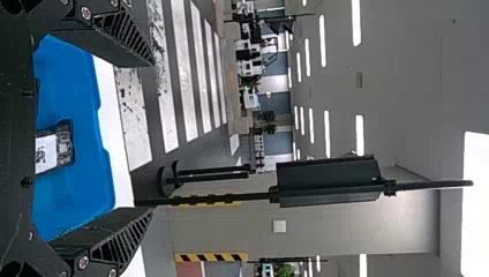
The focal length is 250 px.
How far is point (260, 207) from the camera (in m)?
2.533
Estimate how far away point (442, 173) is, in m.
2.302
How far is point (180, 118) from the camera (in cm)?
323.2
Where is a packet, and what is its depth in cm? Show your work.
Location: (54, 148)
Edge pixels: (53, 128), (55, 169)
Span in the image = √((55 − 53)² + (169 − 128)²) = 41 px
True span ≈ 6.9 cm
Depth = focal length × true span ÷ span in the image = 250 × 6.9 ÷ 41 = 42.1 cm
